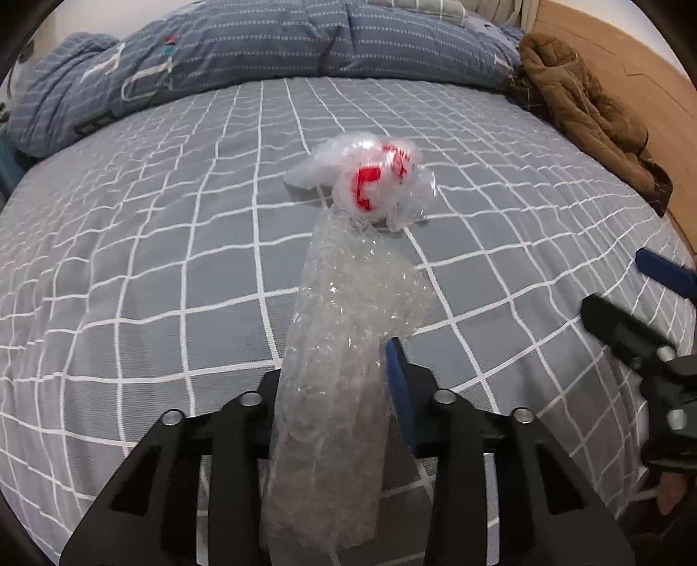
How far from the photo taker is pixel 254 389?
0.11m

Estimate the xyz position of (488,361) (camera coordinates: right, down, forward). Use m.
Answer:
(0.077, 0.041, 0.128)

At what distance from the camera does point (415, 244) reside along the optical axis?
16.9cm

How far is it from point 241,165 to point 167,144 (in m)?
0.17

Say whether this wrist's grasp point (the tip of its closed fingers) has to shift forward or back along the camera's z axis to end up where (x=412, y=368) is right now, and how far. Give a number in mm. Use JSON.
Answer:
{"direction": "back", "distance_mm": 38}

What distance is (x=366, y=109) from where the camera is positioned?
1.117 ft

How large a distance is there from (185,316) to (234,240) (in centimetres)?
5.9

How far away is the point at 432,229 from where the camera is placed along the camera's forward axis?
17.9 centimetres

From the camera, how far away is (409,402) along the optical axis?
7.6 cm

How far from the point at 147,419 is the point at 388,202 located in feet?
0.59

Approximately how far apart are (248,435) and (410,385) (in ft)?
0.17

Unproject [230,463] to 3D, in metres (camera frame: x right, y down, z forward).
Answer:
(-0.028, 0.043, 0.050)

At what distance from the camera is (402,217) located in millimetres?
165

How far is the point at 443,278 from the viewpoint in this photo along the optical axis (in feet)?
0.51

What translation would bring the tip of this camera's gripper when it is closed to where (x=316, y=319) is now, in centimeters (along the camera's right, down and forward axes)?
(-1.0, -2.4, -4.1)

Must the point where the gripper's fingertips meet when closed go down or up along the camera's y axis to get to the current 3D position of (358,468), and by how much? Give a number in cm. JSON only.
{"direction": "down", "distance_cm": 1.7}

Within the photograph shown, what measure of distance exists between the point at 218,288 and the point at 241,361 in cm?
4.7

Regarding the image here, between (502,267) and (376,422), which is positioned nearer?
(376,422)

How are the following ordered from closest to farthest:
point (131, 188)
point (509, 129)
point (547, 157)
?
point (131, 188), point (547, 157), point (509, 129)

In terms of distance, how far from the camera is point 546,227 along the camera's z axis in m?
0.20

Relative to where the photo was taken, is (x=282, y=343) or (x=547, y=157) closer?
(x=282, y=343)

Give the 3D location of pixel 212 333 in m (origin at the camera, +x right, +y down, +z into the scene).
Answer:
(-0.071, 0.025, 0.128)

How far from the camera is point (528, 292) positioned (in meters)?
0.15

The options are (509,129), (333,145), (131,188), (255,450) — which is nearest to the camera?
(255,450)

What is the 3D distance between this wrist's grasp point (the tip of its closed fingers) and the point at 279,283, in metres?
0.05

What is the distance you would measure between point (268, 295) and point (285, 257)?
27 mm

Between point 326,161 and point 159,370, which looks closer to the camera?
point 159,370
